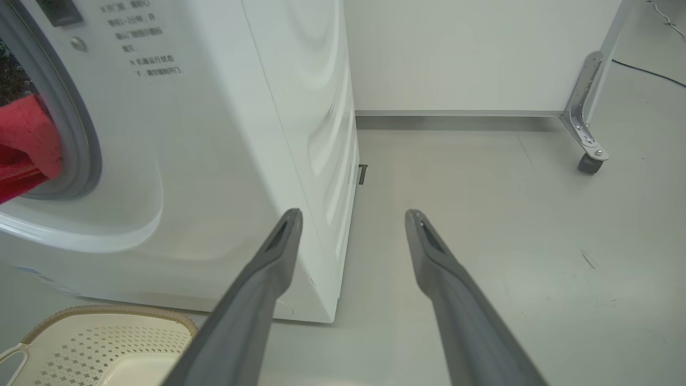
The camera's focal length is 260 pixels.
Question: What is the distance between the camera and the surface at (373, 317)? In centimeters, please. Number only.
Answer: 42.6

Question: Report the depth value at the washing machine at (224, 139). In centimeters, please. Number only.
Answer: 16.5

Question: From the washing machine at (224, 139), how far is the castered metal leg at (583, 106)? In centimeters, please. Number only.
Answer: 86.0

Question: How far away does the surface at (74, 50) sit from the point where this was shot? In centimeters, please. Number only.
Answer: 15.1

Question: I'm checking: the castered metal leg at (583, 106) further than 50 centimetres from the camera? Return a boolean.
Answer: True

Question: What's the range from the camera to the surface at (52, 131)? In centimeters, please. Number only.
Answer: 20.3

